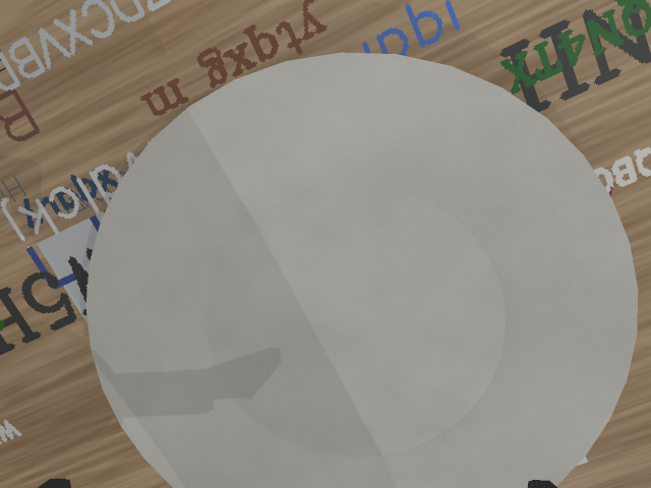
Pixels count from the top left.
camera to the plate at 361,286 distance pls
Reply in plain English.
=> Somewhere near 213 millimeters.
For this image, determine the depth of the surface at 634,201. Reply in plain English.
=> The depth is 201 millimeters.
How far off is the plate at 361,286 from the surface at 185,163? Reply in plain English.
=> Around 89 millimeters.
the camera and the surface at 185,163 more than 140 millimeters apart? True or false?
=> true
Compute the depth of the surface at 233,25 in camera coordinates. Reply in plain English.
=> The surface at 233,25 sits about 191 millimeters away.
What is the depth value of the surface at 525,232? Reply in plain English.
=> That's 197 millimeters.
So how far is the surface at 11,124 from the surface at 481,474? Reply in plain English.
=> Roughly 257 millimeters.
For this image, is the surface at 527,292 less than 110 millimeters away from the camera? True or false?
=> false
